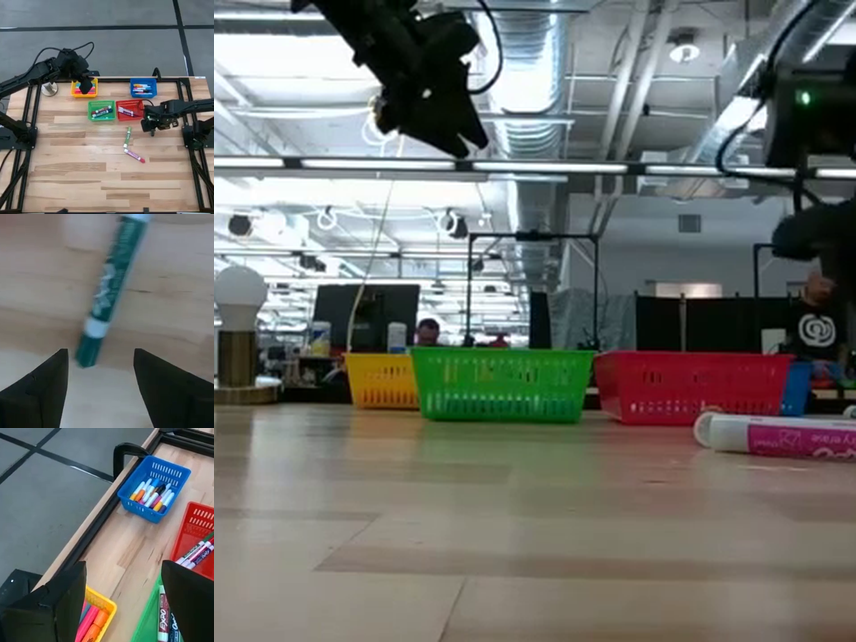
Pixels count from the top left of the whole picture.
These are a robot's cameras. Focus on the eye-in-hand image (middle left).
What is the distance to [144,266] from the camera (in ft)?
0.418

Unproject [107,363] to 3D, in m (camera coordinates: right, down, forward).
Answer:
(0.000, 0.033, 0.151)

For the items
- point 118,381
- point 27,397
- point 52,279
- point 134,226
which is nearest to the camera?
point 27,397

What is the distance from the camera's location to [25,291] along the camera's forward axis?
13.3 centimetres

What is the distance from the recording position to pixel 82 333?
0.143m

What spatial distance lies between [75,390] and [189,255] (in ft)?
0.425

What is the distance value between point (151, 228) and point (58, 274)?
2.56 inches

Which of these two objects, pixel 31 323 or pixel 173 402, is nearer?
pixel 173 402

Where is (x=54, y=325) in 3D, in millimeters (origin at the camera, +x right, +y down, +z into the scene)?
(-39, 3, 141)

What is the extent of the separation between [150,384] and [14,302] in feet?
0.355

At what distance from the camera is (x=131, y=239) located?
11.2 centimetres

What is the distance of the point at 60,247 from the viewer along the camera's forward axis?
123 mm

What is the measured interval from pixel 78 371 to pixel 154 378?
83mm

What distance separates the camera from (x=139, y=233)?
11.2 cm

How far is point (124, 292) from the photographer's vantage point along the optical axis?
0.133 m

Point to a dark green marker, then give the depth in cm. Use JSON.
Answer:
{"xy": [109, 291], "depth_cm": 12.0}

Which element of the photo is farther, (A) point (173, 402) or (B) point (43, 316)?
(B) point (43, 316)

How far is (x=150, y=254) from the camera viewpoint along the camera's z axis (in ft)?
0.410
